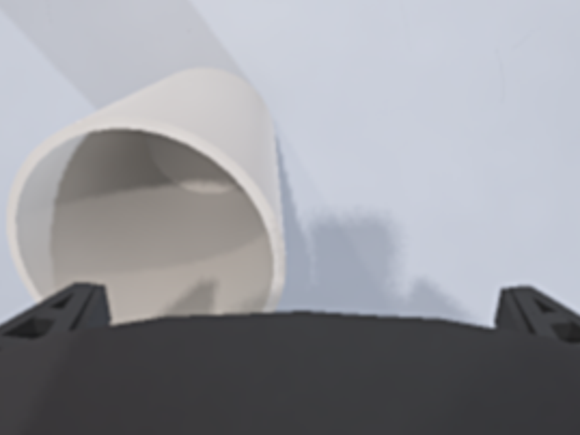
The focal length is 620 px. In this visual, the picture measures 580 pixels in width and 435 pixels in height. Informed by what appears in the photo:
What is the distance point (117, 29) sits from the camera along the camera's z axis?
0.749ft

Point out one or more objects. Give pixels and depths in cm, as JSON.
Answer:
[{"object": "cup", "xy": [158, 203], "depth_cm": 23.8}]

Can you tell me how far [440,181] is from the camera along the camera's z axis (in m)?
0.25

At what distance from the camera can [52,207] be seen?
0.592ft

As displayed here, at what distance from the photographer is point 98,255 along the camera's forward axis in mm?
200
